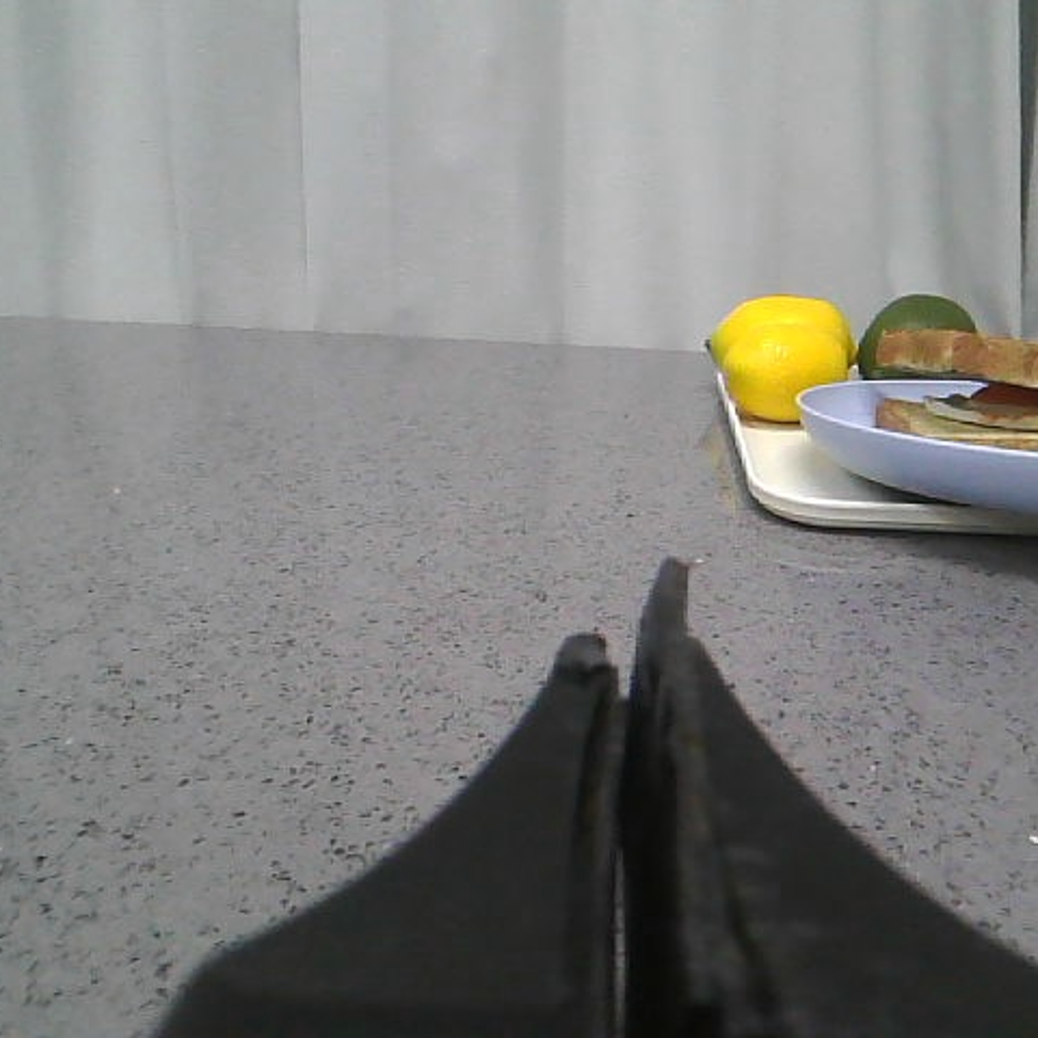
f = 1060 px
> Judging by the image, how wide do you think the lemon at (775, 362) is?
0.07 meters
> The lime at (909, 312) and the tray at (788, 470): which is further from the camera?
The more distant is the lime.
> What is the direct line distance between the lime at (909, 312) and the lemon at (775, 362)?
About 0.11 meters.
